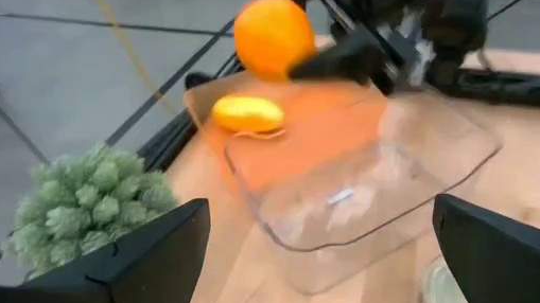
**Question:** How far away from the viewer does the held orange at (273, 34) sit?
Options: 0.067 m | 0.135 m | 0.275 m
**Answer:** 0.275 m

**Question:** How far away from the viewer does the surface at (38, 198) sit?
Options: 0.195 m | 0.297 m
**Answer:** 0.297 m

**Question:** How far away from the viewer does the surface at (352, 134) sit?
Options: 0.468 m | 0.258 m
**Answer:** 0.468 m

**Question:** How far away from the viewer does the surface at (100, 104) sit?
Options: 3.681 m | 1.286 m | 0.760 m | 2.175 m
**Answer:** 2.175 m

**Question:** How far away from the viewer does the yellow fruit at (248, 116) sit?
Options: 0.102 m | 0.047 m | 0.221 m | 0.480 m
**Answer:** 0.480 m

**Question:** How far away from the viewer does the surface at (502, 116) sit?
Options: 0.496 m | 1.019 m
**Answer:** 0.496 m

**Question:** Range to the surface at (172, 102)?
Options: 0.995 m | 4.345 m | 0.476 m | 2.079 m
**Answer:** 2.079 m

